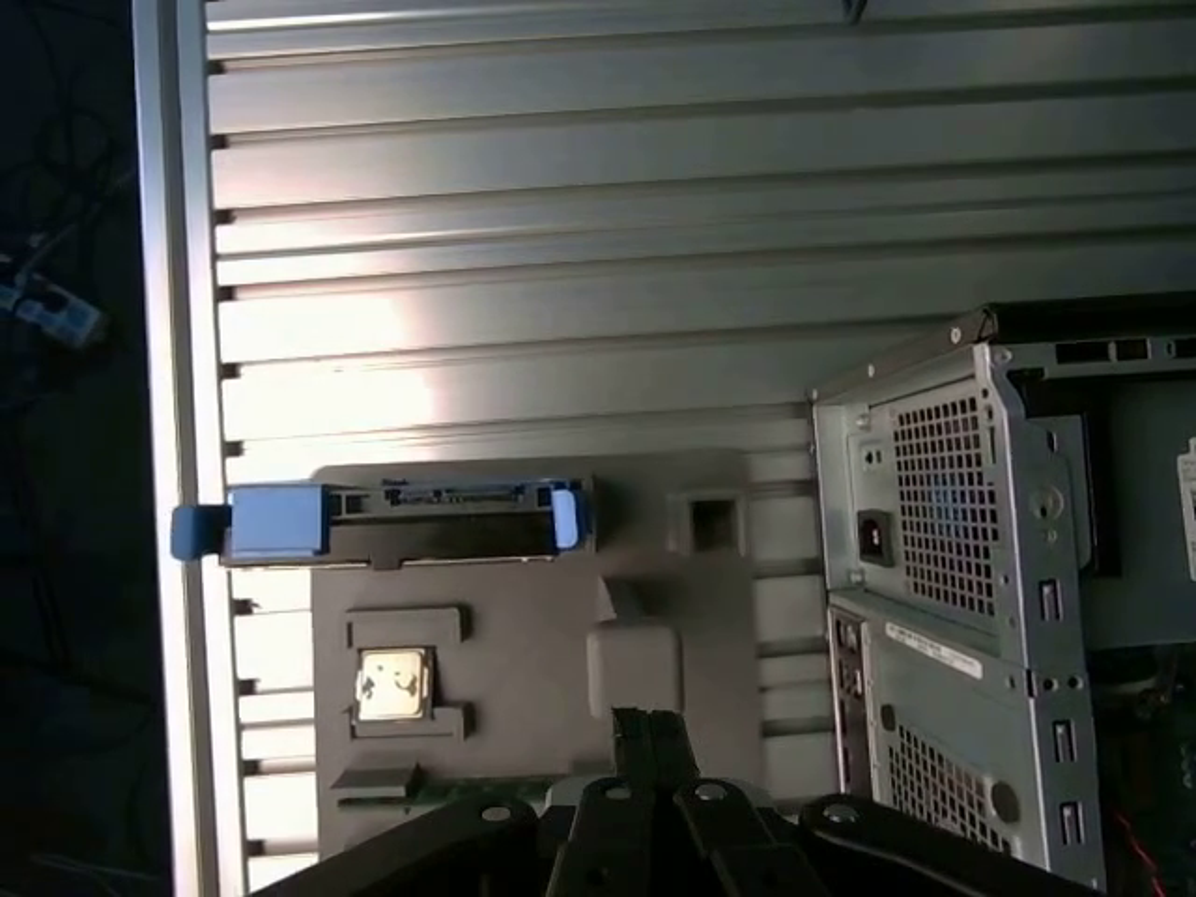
How wide is the processor chip at pixel (393,673) where the fingers would close on it? -> 0.034 m
